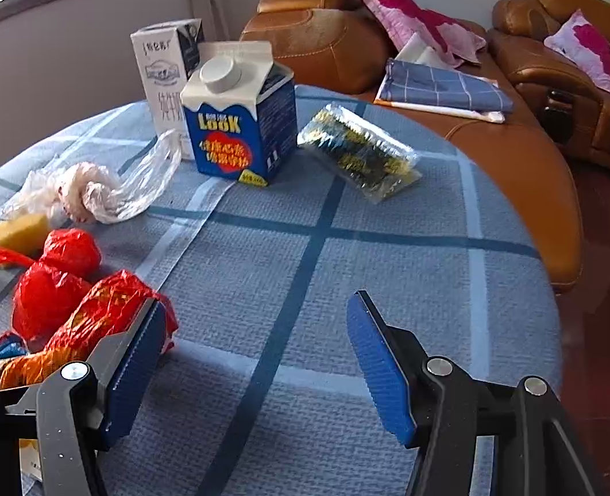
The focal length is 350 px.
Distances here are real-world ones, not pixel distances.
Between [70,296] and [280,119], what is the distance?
0.685 ft

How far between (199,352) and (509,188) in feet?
2.258

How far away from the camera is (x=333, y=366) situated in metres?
0.173

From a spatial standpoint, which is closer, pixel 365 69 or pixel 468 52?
pixel 365 69

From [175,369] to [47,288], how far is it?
0.284 ft

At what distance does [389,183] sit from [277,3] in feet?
3.776

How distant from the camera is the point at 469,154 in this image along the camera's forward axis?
0.723 m

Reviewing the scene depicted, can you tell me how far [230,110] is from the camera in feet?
0.827

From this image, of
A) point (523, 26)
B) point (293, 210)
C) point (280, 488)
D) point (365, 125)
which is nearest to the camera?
point (280, 488)

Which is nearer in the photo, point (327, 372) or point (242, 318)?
point (327, 372)

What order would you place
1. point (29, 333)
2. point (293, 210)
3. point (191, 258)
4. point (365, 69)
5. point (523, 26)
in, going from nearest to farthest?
1. point (29, 333)
2. point (191, 258)
3. point (293, 210)
4. point (365, 69)
5. point (523, 26)

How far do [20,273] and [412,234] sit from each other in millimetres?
303

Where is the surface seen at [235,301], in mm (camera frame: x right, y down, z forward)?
(-40, 32, 206)

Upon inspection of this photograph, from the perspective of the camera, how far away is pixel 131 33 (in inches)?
61.17

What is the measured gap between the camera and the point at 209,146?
28.4cm

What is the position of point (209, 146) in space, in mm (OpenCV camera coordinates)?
(-80, -86, 285)

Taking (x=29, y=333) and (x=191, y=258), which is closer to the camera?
(x=29, y=333)

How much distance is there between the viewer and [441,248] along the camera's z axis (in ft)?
0.728

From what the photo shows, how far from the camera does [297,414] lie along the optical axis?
15.5 cm

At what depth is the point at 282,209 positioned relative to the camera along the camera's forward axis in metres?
0.265

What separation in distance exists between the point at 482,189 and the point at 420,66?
925 millimetres

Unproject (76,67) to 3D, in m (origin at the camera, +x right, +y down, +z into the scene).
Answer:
(-1.087, -0.861, 1.283)

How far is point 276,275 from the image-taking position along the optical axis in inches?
8.63
